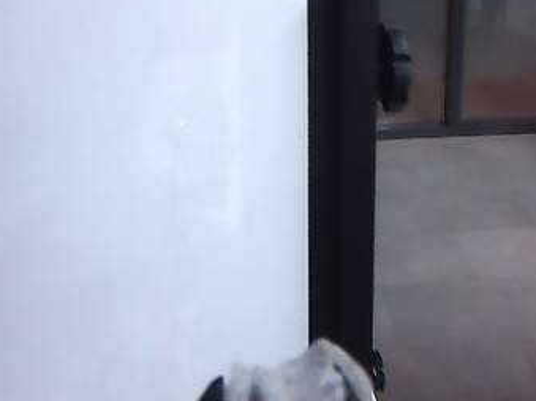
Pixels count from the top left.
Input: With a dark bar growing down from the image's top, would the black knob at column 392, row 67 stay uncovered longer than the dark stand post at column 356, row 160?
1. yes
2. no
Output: 2
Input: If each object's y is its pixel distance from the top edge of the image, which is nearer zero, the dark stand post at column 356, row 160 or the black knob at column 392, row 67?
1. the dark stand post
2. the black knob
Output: 2
